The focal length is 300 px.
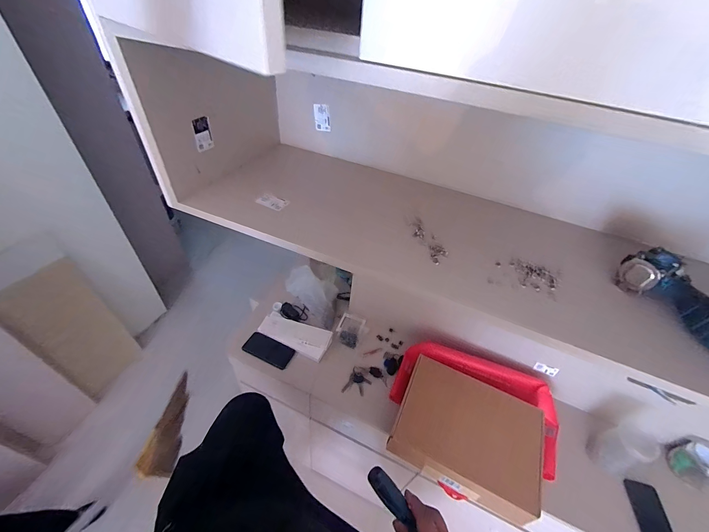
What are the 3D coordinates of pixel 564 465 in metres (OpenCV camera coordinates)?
(0.642, 0.608, 0.912)

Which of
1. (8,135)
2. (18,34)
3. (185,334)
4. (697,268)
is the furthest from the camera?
(185,334)

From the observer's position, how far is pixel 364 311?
1.065m

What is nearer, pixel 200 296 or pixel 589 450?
pixel 589 450

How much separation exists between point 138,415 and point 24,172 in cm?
140.7

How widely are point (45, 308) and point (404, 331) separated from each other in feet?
5.659

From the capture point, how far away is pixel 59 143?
4.020 feet

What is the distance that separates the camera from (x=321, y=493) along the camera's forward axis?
112.4 cm

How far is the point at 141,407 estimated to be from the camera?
181.8 cm

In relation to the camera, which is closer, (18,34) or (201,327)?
(18,34)

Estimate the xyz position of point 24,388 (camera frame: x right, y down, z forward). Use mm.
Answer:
(-1595, 589, 1443)

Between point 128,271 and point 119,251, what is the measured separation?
0.469ft

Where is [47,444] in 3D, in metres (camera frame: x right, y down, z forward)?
(-1.572, 0.915, 1.532)

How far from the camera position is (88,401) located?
5.495 feet

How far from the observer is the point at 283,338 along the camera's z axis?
0.990m

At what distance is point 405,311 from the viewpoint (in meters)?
1.036

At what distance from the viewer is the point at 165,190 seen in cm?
56.9

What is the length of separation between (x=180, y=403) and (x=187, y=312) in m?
1.032

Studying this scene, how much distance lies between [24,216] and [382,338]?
1.535 m

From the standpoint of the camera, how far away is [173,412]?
4.114 feet

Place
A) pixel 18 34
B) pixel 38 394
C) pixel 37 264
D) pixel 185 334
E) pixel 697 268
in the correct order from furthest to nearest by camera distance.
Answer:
pixel 185 334 > pixel 38 394 > pixel 37 264 > pixel 18 34 > pixel 697 268

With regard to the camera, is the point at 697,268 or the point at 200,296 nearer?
the point at 697,268

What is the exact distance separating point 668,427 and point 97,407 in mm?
2712
